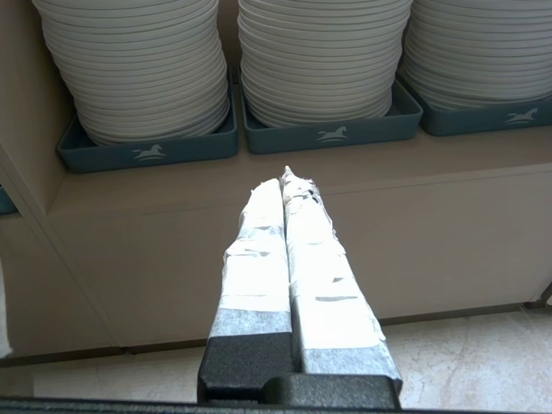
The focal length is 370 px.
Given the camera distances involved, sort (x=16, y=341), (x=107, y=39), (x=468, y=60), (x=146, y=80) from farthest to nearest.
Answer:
(x=16, y=341) > (x=468, y=60) > (x=146, y=80) > (x=107, y=39)

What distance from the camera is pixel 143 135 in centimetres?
49.6

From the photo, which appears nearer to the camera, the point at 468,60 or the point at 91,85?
the point at 91,85

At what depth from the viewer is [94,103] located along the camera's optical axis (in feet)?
1.544

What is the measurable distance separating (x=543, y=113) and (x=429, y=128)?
16.0cm

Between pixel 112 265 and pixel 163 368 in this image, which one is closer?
pixel 112 265

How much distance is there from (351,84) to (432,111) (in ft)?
0.428

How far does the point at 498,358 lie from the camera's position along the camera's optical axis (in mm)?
700

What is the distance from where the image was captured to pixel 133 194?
1.571ft

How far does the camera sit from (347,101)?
50.3cm

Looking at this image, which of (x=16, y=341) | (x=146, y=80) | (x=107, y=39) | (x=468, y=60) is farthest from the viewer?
(x=16, y=341)

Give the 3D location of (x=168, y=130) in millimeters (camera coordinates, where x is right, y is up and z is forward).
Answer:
(-149, 106, 500)

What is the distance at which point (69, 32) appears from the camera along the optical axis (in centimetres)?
41.1

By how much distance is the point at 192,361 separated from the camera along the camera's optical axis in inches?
27.87

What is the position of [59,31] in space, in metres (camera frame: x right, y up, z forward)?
(-0.256, 0.207, 0.416)

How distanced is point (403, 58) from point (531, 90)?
0.179m

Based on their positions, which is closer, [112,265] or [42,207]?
[42,207]

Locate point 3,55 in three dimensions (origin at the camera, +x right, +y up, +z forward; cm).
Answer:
(-31.2, 17.3, 39.6)

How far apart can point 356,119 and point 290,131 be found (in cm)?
9.4

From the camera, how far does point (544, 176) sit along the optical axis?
517mm

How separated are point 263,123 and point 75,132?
0.920ft

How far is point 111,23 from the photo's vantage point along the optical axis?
1.321 ft

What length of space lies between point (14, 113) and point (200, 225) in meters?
0.259
